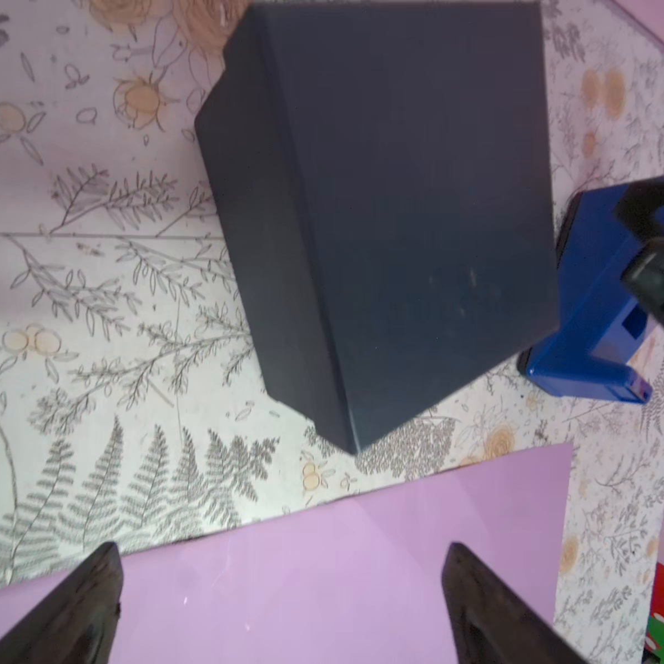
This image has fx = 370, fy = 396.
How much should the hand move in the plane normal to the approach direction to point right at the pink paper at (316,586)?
right 2.2 centimetres, then down 13.7 centimetres
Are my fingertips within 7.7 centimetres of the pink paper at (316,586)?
no
